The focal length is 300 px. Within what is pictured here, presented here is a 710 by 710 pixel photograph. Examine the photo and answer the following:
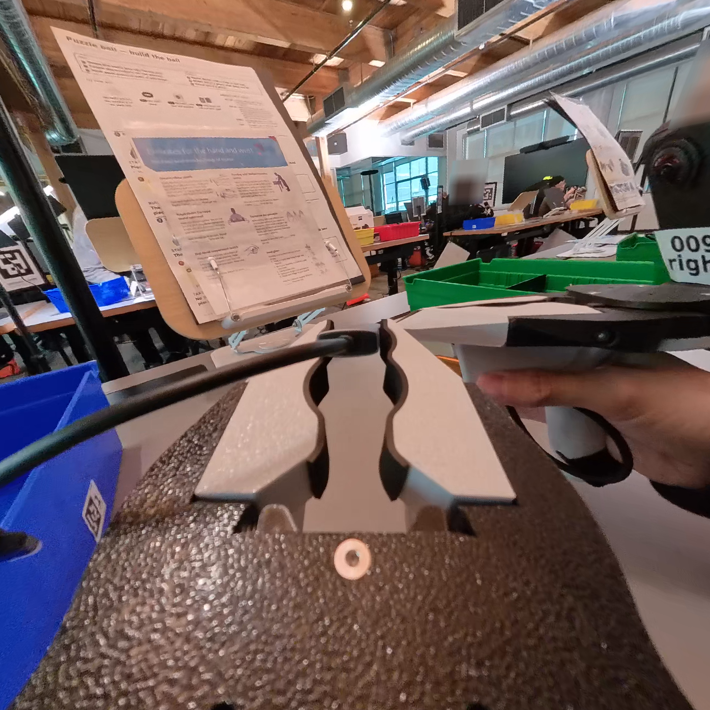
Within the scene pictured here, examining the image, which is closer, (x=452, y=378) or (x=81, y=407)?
(x=452, y=378)

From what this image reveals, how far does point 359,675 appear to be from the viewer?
3.9 centimetres

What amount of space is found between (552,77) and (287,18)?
169.57 inches

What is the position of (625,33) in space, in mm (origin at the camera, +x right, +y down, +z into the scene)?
(3775, -4487, 4157)

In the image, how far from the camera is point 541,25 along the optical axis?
4.299 metres

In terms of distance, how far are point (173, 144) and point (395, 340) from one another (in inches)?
19.85

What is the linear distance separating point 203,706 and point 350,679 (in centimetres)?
1.8

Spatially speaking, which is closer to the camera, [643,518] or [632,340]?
[632,340]

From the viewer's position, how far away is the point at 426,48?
3.514 m

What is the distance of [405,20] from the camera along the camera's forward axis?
4.198 metres

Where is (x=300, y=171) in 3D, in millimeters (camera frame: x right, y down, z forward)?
(-96, -320, 521)

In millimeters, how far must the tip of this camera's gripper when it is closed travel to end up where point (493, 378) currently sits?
79

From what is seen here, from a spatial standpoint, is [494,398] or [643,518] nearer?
[494,398]

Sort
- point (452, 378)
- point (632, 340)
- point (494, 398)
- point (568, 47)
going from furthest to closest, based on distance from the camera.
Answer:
point (568, 47) > point (494, 398) > point (632, 340) > point (452, 378)

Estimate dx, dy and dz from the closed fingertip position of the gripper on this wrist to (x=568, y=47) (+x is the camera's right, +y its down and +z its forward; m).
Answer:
(3.065, -4.403, 4.122)

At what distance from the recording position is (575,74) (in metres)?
4.830

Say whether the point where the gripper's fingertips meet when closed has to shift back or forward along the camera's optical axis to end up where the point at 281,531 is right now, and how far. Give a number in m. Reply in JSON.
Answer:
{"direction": "back", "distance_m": 0.095}

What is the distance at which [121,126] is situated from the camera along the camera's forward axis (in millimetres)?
395

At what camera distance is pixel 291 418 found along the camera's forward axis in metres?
0.082

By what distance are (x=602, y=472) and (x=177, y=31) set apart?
6.099 meters

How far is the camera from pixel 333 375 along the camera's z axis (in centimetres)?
44.1

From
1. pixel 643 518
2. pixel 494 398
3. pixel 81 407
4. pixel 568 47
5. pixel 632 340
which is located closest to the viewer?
pixel 632 340

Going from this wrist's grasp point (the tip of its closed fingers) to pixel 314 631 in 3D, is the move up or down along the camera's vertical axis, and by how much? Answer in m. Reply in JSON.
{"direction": "down", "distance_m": 0.054}

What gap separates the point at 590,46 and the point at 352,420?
677.9 cm

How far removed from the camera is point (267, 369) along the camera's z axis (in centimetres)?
7.7

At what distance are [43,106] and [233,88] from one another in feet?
18.403

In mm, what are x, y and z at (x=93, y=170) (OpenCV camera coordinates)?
(-1041, -732, 1184)
